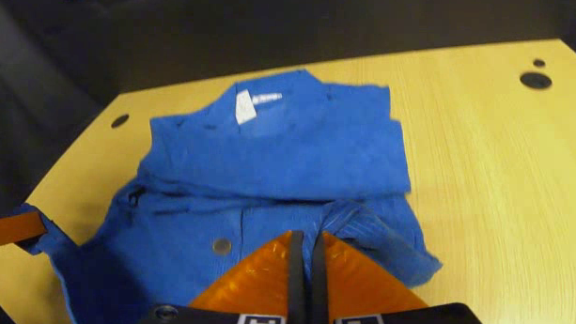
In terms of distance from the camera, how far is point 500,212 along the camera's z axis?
24.6cm

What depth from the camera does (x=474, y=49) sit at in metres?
0.455

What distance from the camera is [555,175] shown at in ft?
0.786

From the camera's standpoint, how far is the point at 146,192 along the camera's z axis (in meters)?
0.392

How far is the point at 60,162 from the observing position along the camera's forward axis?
583mm

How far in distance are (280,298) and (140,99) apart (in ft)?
2.416

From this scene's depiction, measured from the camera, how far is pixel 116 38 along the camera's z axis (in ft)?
1.878

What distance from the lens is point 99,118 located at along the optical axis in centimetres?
68.6

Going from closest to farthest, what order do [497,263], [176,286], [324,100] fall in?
[497,263]
[176,286]
[324,100]

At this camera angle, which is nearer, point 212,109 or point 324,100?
point 324,100

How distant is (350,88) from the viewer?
1.465ft

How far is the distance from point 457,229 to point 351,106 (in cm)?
24.3

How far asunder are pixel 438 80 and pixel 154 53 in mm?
597

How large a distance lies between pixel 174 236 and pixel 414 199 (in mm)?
277

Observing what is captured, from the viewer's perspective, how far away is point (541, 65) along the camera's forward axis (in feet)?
1.191

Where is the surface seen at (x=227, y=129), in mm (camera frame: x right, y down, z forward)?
(-96, -57, 469)

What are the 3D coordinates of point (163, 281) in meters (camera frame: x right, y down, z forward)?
(-0.136, 0.156, 0.293)

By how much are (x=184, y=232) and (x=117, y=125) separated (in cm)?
43.3

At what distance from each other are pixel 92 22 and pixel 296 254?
731mm

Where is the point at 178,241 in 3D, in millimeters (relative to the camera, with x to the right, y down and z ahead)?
(-129, 112, 332)

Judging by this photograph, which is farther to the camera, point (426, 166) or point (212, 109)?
point (212, 109)

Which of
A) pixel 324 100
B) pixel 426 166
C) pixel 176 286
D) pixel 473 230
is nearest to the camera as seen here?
pixel 473 230

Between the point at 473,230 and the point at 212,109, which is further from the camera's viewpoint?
the point at 212,109
